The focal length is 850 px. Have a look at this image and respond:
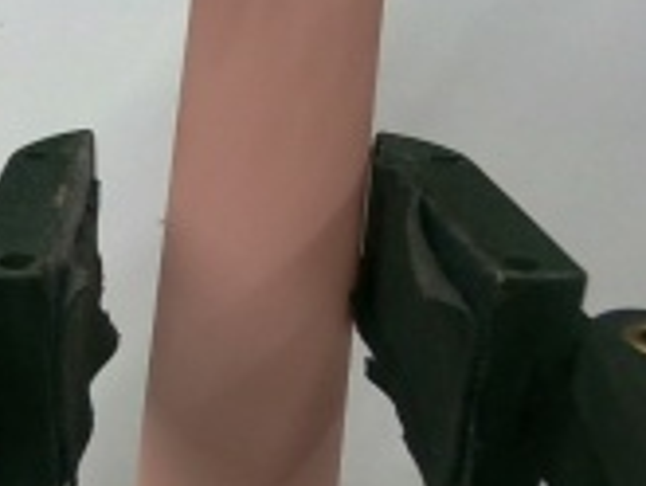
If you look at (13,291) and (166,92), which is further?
(166,92)

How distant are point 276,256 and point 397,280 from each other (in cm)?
1.3

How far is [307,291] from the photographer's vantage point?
9.9cm

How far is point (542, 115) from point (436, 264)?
0.150 metres

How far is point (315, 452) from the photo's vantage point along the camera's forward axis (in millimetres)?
105

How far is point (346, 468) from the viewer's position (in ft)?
0.543

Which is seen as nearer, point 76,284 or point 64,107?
point 76,284

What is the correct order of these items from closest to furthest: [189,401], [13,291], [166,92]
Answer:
[13,291]
[189,401]
[166,92]

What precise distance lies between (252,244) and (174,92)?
0.170 metres

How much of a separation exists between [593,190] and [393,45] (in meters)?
0.079

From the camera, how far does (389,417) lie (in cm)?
17.3

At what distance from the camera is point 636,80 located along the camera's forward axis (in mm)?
237

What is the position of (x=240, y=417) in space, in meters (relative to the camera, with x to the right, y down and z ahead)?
(-0.010, 0.020, 0.099)

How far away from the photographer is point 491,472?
0.087m

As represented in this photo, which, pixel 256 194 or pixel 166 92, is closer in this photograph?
pixel 256 194

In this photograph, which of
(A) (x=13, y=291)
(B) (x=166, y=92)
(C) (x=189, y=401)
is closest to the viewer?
(A) (x=13, y=291)

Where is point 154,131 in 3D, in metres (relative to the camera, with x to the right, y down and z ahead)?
(-0.049, -0.032, 0.243)

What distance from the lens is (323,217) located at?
0.098 m

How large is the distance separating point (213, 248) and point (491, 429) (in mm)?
35

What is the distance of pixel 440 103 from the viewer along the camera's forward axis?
23.8 cm

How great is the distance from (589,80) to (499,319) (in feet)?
0.572

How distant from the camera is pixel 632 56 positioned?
24.5 centimetres

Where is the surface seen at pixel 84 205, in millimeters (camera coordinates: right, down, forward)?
(-28, -4, 96)
